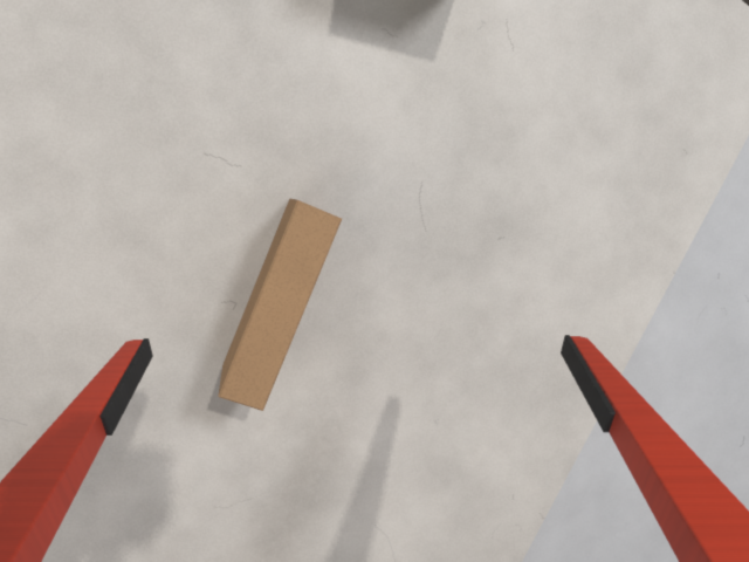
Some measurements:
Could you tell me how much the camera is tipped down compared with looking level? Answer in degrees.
74

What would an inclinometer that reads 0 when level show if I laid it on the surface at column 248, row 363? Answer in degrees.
0

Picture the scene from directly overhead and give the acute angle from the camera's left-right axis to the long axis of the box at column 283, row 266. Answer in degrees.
67

